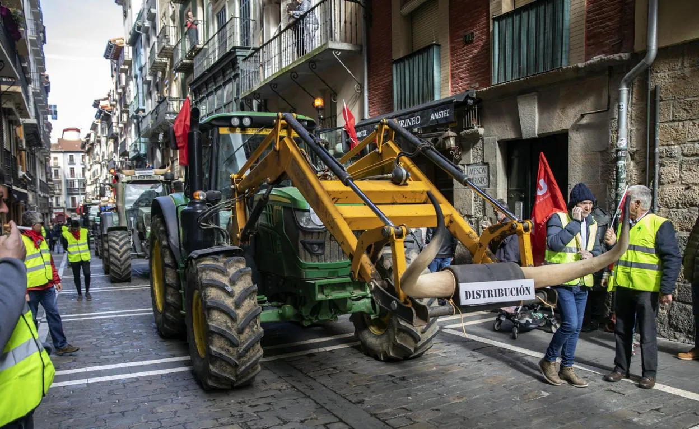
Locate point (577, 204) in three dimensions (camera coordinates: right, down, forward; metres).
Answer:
(2.07, -0.09, 4.92)

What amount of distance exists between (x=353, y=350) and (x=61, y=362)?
3.16 m

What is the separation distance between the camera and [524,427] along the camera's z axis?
13.0 feet

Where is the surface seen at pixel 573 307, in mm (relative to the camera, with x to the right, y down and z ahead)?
(1984, 820, 4777)

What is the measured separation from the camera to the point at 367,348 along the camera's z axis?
5723 mm

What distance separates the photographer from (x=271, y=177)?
4.89 metres

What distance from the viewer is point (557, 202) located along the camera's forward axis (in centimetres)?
672

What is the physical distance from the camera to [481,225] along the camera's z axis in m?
9.64

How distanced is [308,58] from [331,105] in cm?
181

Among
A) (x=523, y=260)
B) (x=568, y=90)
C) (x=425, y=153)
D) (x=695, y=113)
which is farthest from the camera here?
(x=568, y=90)

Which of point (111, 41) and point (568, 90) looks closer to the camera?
point (568, 90)

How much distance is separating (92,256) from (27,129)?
48.2ft

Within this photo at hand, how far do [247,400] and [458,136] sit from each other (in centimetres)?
693

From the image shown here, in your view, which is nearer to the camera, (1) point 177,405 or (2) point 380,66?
(1) point 177,405

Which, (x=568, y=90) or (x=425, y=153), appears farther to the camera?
(x=568, y=90)

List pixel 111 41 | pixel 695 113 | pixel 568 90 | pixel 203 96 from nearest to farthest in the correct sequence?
1. pixel 695 113
2. pixel 568 90
3. pixel 203 96
4. pixel 111 41

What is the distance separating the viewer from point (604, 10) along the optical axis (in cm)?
735

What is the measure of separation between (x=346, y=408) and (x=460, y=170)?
2.15 meters

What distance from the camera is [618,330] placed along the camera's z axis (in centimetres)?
498

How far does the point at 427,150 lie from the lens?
15.2 feet

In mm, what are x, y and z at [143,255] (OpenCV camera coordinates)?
(-4845, 966, 12680)

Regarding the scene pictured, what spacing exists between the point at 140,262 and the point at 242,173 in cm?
1407

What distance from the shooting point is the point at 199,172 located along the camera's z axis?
5641mm
